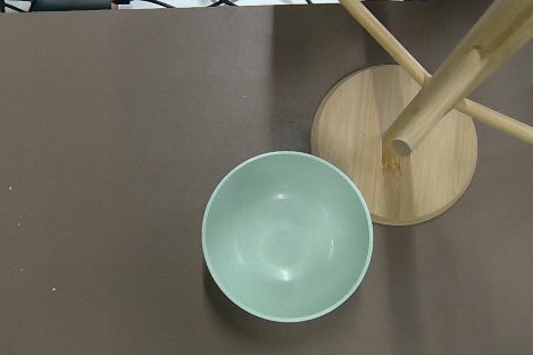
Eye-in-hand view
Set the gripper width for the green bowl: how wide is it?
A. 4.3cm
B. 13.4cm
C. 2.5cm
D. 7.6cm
B
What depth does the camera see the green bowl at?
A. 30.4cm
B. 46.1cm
B
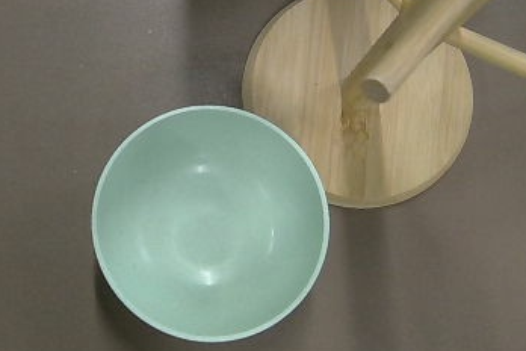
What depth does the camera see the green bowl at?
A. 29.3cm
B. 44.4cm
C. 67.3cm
B
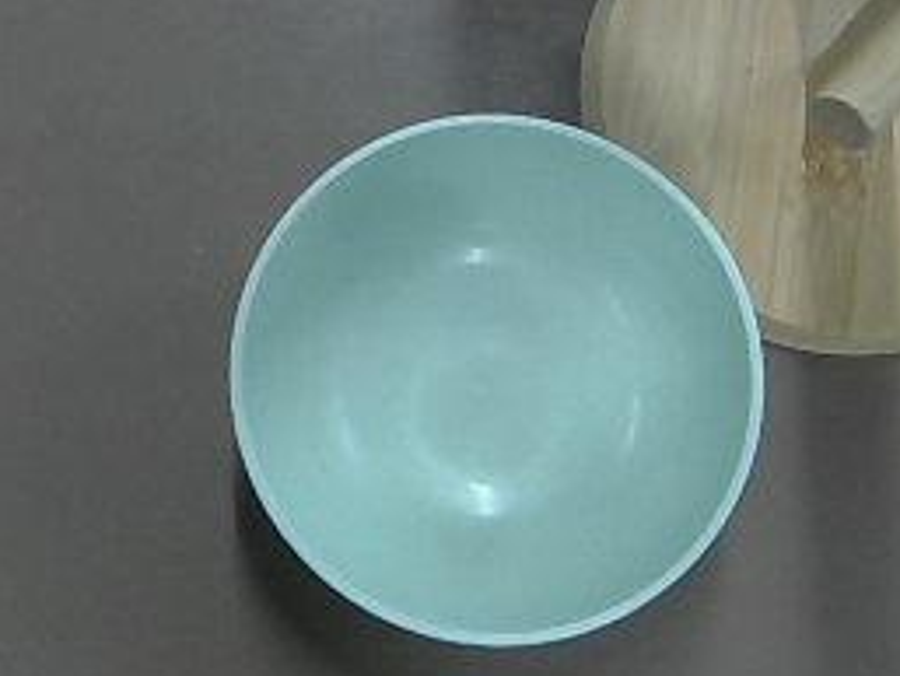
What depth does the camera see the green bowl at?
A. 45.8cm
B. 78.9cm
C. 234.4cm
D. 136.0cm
A
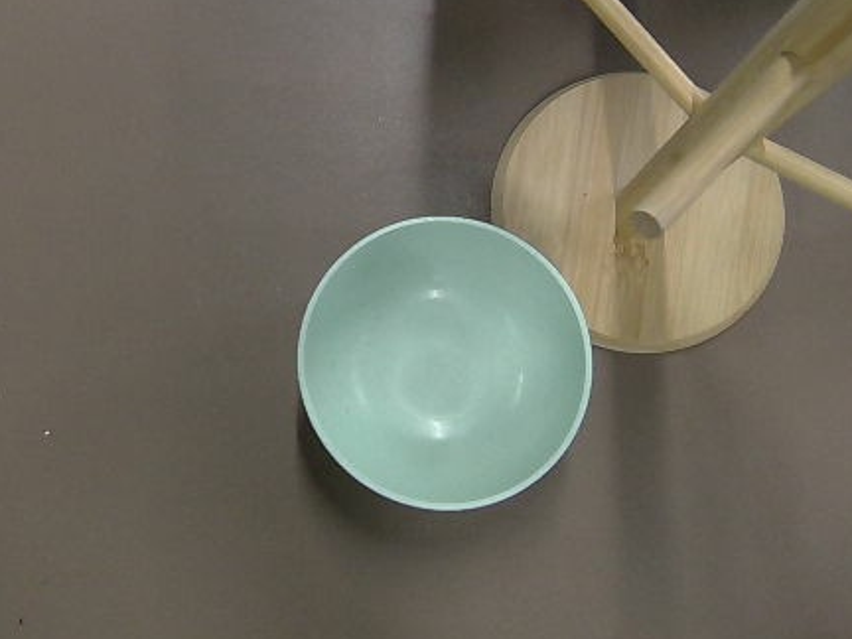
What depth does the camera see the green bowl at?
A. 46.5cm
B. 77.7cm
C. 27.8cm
A
